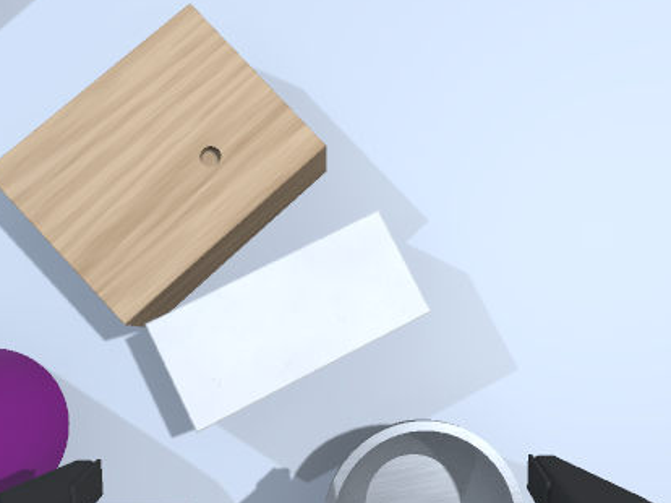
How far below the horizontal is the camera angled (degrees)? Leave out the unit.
81
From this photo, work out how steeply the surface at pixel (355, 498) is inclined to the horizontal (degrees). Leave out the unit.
49
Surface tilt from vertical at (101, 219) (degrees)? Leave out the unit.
90
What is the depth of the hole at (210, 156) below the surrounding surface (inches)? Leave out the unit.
0.2
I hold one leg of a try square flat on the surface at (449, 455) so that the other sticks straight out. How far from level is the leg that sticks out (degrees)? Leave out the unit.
39
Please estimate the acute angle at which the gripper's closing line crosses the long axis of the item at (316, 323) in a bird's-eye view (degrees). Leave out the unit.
27
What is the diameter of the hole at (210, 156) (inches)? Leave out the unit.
0.4
